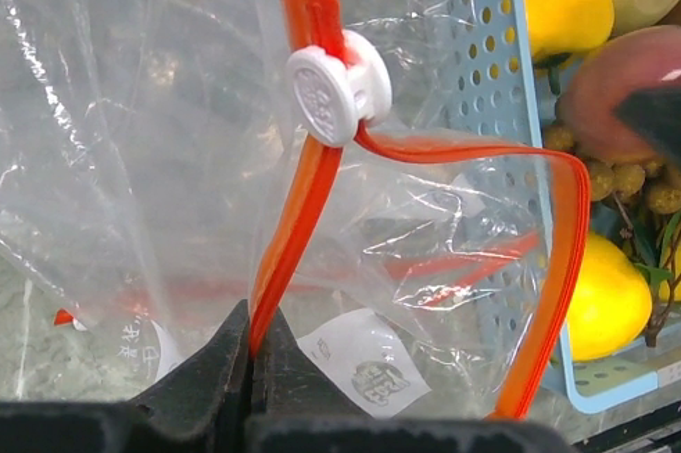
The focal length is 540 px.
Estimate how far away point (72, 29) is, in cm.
27.4
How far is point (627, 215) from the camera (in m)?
0.317
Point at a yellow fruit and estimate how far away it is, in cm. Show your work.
Location: (609, 309)
Edge pixels: (597, 358), (624, 255)
Apparent size = √((624 − 597)² + (358 − 255)²) = 106 px
Actual size ≈ 6.1 cm
Depth = focal length × actual size / apparent size = 540 × 6.1 / 106 = 31.1 cm
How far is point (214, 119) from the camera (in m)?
0.299
